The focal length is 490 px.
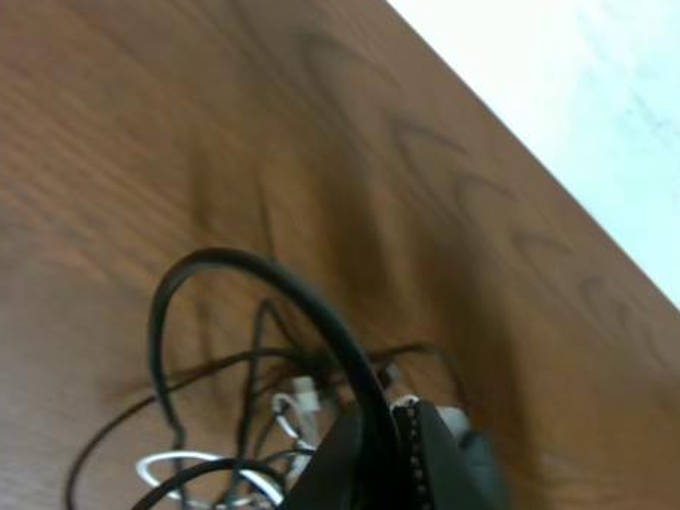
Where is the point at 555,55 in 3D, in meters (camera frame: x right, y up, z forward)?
(0.199, 0.184, 0.427)

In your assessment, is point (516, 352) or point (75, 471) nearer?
point (75, 471)

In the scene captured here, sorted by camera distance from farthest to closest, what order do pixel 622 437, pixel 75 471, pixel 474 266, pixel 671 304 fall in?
pixel 671 304
pixel 622 437
pixel 474 266
pixel 75 471

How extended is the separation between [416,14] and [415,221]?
201 mm

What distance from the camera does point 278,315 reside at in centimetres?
39.0

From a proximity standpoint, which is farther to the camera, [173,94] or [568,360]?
[568,360]

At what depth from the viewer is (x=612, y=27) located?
37.8cm

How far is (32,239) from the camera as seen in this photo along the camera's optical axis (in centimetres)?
31.7

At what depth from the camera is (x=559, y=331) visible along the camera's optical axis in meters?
0.56

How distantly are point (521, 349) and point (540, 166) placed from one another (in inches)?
8.67

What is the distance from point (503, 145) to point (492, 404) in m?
0.29

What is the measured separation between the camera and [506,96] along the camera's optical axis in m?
0.50

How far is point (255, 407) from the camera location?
0.38m

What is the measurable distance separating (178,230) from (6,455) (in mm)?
167

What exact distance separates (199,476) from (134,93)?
10.75 inches

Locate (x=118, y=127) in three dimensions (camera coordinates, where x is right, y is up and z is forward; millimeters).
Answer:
(-149, 87, 345)

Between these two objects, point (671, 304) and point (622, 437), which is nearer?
point (622, 437)

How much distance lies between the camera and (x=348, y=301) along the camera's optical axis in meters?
0.42

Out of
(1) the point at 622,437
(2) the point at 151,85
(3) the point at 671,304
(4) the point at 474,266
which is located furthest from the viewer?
(3) the point at 671,304

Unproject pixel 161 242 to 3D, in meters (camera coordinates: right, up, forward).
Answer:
(-0.123, 0.009, 0.353)

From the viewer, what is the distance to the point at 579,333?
0.58 m

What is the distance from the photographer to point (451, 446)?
0.07 metres

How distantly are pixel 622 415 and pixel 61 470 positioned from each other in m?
0.63
